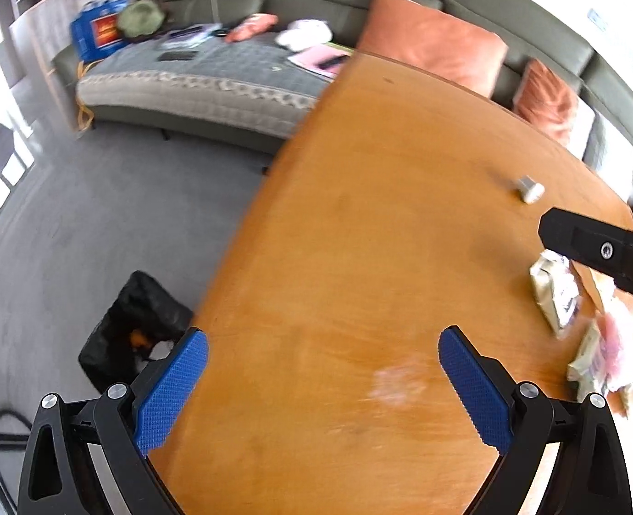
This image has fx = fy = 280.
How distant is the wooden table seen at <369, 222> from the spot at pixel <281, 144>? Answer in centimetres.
77.2 cm
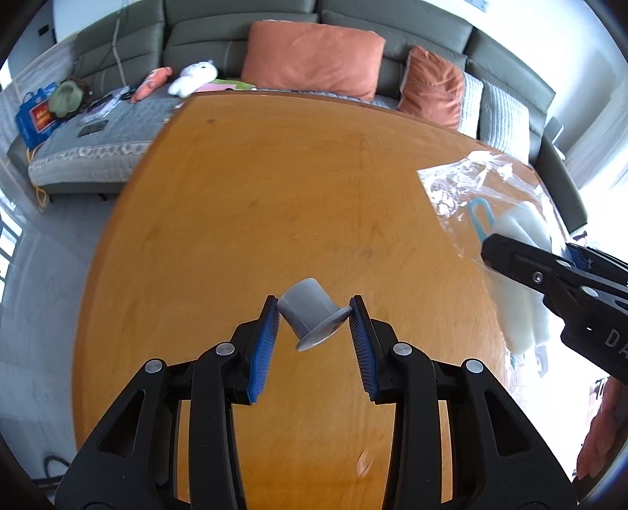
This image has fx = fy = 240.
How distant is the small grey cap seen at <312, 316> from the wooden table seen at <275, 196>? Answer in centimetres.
15.3 cm
